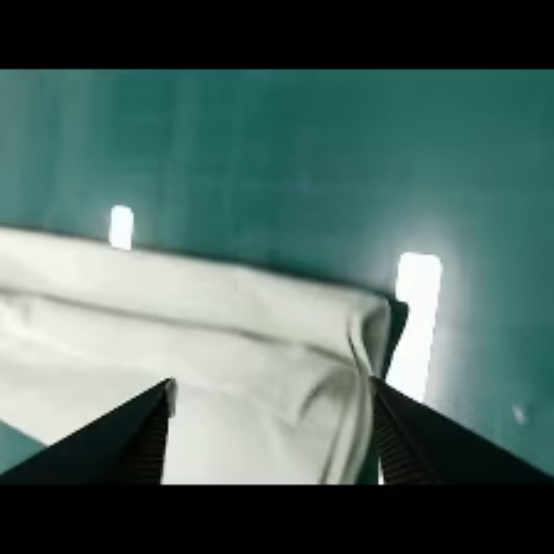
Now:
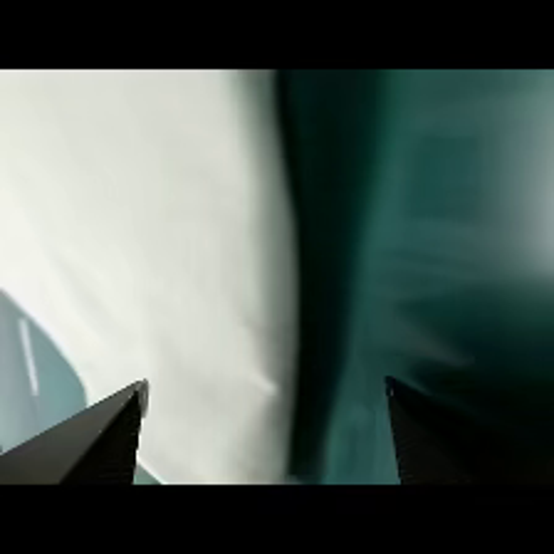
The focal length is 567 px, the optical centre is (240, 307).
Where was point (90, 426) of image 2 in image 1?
on the gripper
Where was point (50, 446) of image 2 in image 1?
on the gripper
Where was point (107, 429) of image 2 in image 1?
on the gripper
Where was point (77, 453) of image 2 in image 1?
on the gripper
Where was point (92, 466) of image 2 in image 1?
on the gripper
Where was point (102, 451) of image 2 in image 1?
on the gripper
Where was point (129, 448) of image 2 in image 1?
on the gripper
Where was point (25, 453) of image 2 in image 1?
on the gripper
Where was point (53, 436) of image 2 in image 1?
on the gripper
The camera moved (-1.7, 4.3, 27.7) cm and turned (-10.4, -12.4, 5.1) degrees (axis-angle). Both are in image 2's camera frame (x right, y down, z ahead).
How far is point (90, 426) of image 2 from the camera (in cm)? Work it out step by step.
Match in image 1: it moves with the camera, so can't triangulate
Depth ≈ 13.2 cm
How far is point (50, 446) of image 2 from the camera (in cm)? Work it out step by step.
Match in image 1: it moves with the camera, so can't triangulate
Depth ≈ 12.1 cm
